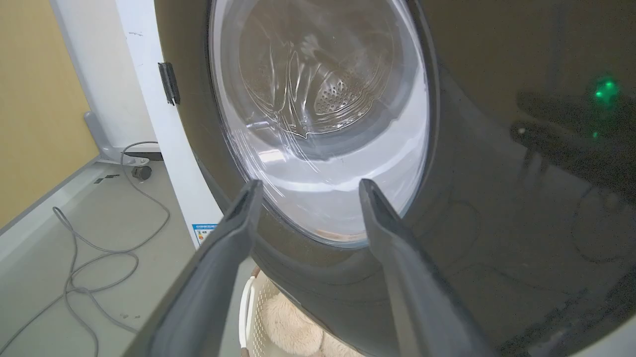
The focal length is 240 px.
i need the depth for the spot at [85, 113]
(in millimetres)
I'd say 869 millimetres.
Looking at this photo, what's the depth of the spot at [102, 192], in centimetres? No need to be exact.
89 centimetres, roughly.
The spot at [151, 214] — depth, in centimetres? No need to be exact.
About 79 centimetres from the camera.
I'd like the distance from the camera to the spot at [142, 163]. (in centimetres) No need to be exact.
It's about 94 centimetres away.
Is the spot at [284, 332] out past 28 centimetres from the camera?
yes
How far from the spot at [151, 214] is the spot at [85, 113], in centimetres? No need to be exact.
My estimate is 48 centimetres.
